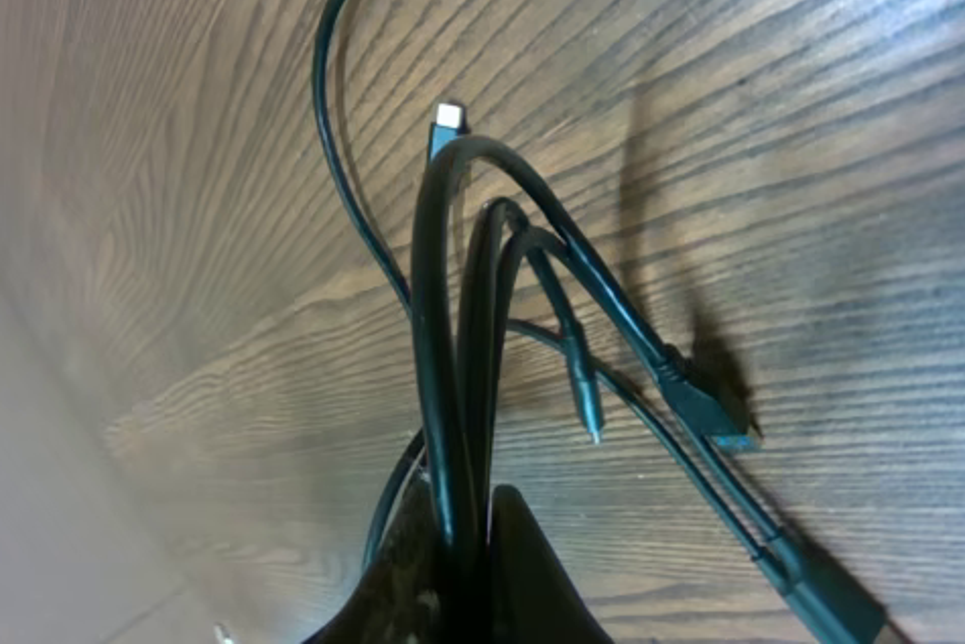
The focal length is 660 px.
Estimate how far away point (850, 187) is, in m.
0.149
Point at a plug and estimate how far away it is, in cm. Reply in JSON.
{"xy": [708, 407], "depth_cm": 19.1}
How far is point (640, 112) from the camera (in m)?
0.174
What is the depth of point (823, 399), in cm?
17.5
